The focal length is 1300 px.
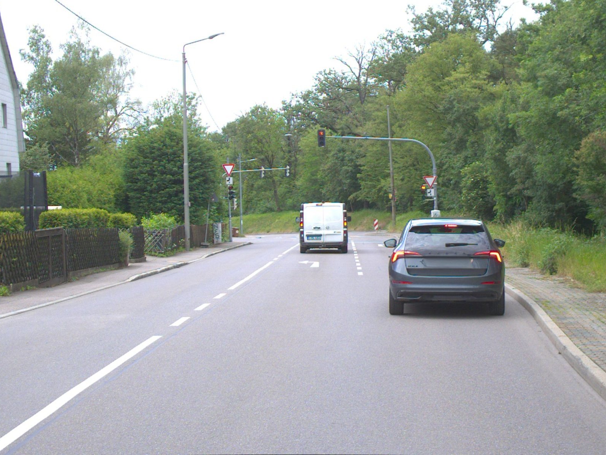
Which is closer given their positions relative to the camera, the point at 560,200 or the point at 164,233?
the point at 164,233

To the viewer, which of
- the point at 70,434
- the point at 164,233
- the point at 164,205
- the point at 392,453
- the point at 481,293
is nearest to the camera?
the point at 392,453

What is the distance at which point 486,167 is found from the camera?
78860 mm

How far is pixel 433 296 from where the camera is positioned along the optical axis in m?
18.3

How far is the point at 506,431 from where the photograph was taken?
9689 millimetres

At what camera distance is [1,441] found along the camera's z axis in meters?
9.16

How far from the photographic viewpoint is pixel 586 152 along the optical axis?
48.6 meters

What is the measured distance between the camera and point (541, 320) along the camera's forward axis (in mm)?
19315

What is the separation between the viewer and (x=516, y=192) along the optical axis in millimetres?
69636

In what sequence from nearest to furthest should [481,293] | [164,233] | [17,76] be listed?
[481,293]
[164,233]
[17,76]

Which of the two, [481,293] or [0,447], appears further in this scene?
[481,293]

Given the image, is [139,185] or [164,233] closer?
[164,233]

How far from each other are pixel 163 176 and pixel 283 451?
51.6m

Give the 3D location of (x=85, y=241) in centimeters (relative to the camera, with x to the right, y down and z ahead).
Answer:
(-555, 35, 3302)

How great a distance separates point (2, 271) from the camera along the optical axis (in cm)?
2623

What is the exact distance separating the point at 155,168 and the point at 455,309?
138ft

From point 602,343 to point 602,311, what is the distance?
4.97 m

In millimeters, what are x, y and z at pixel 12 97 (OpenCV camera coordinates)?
(-14819, -6599, 66109)

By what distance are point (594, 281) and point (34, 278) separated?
11.7 meters

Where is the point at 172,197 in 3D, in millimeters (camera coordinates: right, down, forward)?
(-5974, -1382, 59533)

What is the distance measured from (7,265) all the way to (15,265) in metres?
0.46

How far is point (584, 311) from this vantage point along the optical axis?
19.9 metres

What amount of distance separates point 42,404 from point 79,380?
1688 mm
